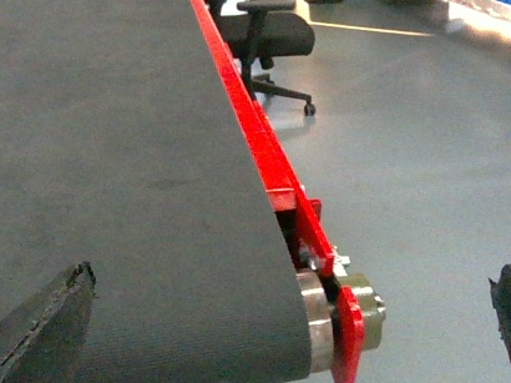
gap between jaw tips and the red edge strip seen at (x=282, y=185)? Give it in metres. 0.437m
